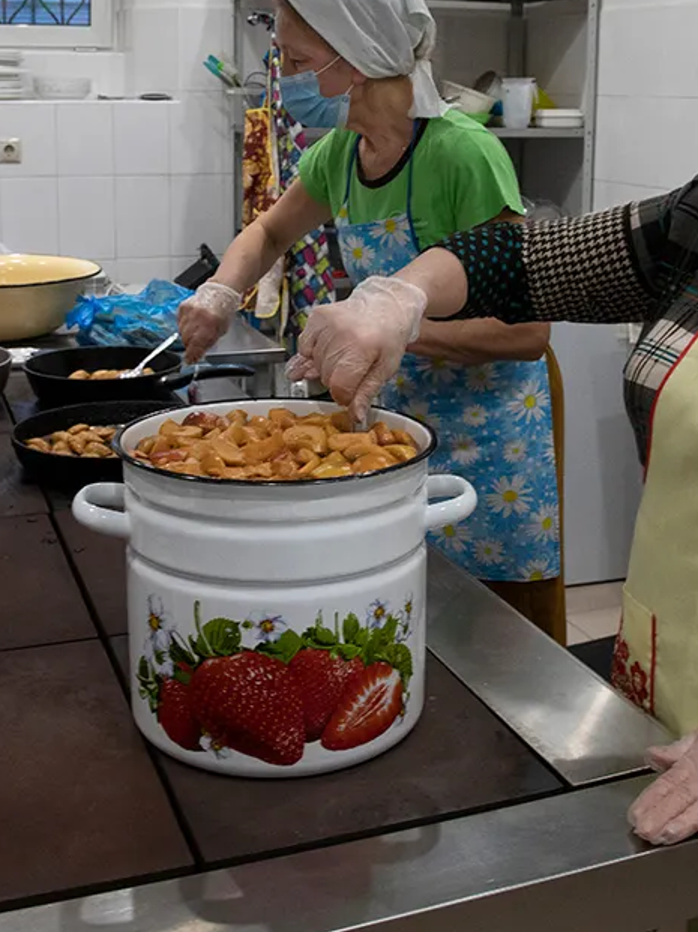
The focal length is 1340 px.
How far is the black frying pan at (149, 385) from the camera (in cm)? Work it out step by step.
Endpoints: (28, 381), (252, 365)
Actual span: about 38.4 cm
Span in pixels = sqrt((252 - 28)^2 + (381 - 365)^2) = 225 px
Distance = focal length * actual span / span in pixels = 1340 * 38.4 / 225 = 228.7 cm
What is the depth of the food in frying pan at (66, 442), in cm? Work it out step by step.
Endpoints: (24, 442), (111, 446)
Actual span: about 12.3 cm
Span in pixels = sqrt((111 - 24)^2 + (446 - 442)^2) = 87 px
Distance = focal length * actual span / span in pixels = 1340 * 12.3 / 87 = 189.4 cm
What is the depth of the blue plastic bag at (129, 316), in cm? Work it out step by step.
Endpoints: (65, 322), (192, 292)
Actual span: about 27.9 cm
Span in pixels = sqrt((192 - 65)^2 + (322 - 292)^2) = 130 px
Distance = focal length * actual span / span in pixels = 1340 * 27.9 / 130 = 287.6 cm
